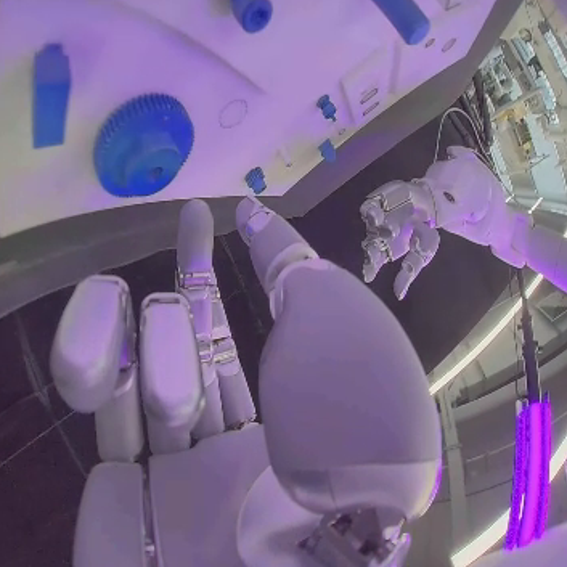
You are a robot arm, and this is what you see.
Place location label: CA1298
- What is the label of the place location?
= The place location label is CA1298.
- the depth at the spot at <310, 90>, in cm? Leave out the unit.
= 16.3
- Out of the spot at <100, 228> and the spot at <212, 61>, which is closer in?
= spot at <212, 61>
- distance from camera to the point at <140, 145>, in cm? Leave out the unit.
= 8.6
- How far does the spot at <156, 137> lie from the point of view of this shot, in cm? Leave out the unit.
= 8.9
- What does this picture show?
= A pale robotic hand reaches toward a white surface holding several blue parts, with a second robotic hand off to the right.
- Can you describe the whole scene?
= Two pale robotic hands are beside a white surface with blue parts on it, including a large toothed wheel. The floor below is dark, and a bright indoor space with light strips appears on the right. A purple glow tints much of the view.
